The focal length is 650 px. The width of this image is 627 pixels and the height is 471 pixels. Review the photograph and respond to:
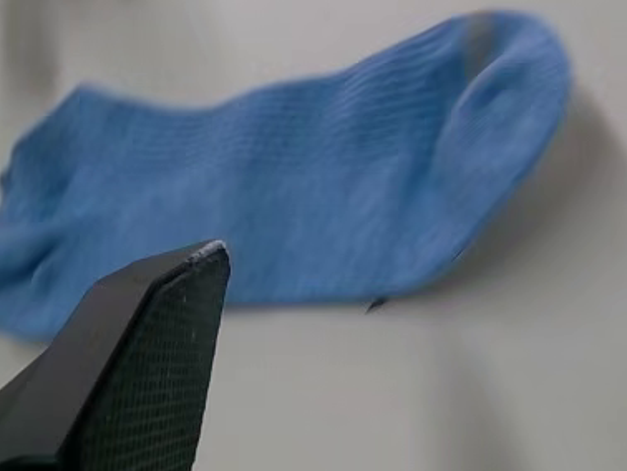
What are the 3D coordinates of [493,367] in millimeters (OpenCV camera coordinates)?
(44, 32, 155)

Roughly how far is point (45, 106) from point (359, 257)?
185 mm

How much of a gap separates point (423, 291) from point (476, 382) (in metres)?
0.028

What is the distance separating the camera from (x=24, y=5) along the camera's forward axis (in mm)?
344

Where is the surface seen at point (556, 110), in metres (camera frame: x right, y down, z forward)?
(0.059, -0.030, 0.150)

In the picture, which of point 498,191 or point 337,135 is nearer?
point 498,191

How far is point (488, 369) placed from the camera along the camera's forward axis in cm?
15.6

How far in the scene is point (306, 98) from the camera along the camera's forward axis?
0.212m

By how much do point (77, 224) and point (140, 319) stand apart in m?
0.184

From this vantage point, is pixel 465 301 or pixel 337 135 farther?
pixel 337 135

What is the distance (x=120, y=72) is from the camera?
27.9 centimetres

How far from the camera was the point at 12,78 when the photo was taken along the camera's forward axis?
1.050ft

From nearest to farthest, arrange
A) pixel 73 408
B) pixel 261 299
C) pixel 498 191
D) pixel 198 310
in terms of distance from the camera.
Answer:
pixel 73 408 → pixel 198 310 → pixel 498 191 → pixel 261 299

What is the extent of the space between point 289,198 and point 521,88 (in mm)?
77

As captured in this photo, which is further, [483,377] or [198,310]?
[483,377]

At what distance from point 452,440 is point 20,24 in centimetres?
30.0

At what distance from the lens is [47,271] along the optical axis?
9.40 inches

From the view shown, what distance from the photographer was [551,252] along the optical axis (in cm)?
15.8

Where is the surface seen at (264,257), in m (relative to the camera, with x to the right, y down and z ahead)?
(-0.014, 0.007, 0.195)

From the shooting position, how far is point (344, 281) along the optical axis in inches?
7.01

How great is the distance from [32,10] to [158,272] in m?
0.307

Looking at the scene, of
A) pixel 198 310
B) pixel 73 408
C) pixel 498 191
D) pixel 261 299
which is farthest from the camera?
pixel 261 299

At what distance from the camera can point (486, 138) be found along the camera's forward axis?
6.38 inches
